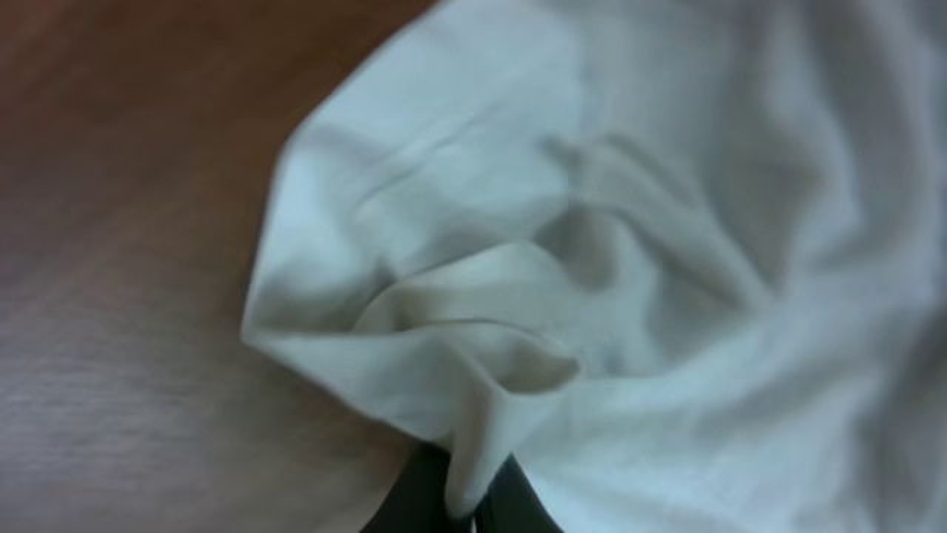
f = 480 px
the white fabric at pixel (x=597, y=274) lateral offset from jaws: 3 cm right
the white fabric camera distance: 10 cm
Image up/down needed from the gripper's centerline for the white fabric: up
